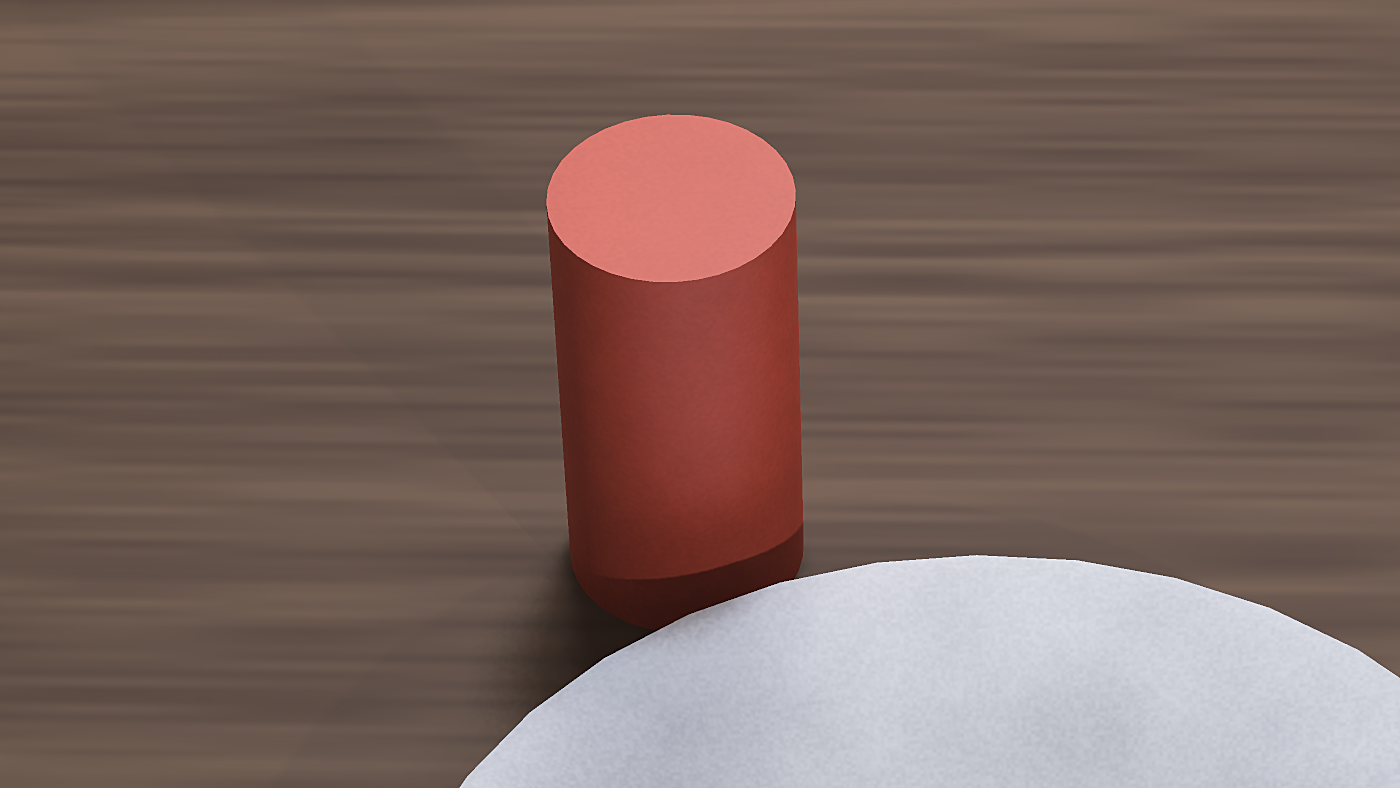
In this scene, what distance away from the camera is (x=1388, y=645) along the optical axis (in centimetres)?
69.7

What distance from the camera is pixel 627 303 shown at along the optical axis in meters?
0.661

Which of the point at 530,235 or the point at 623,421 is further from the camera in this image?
the point at 530,235

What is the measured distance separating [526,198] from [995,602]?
0.393ft

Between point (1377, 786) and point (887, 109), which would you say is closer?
point (1377, 786)

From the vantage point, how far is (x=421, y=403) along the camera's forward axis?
73.5 centimetres

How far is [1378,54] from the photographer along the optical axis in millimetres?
783

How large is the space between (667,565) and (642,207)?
54 mm

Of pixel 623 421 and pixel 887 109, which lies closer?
pixel 623 421

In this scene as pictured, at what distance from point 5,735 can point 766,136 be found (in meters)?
0.156

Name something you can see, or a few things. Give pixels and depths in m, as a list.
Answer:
- cylinder [677, 365]: 0.667 m

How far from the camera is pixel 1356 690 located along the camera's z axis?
668 mm

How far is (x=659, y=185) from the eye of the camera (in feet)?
2.198

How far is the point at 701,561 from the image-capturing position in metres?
0.693

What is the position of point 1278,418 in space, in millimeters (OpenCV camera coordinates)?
(81, 3, 728)

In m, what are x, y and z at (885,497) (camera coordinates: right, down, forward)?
(0.026, 0.014, 0.719)

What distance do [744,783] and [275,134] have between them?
157 mm

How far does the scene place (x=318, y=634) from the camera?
27.71 inches
